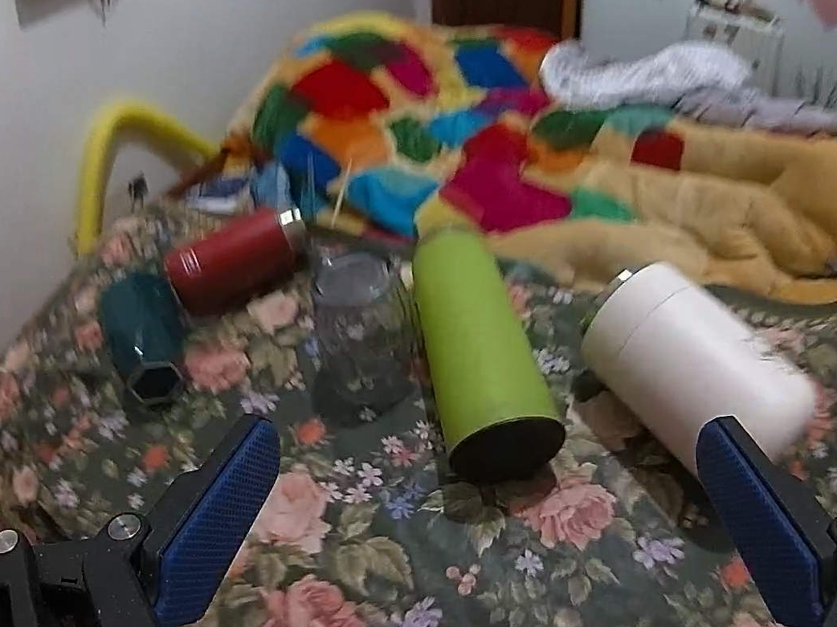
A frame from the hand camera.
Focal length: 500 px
Input: Quick check: the lime green bottle at pixel (487, 349) wider than 0.1 m? Return a boolean.
Output: False
Input: the patchwork quilt at pixel (580, 168) vs the lime green bottle at pixel (487, 349), which is further away
Output: patchwork quilt
Input: If I'm looking through this camera, how far away is the white bottle at pixel (692, 359), in metres?
Output: 0.246
Input: Which is the closer of the two, the dark green cup at pixel (142, 335) or the red bottle at pixel (230, 261)?
Output: dark green cup
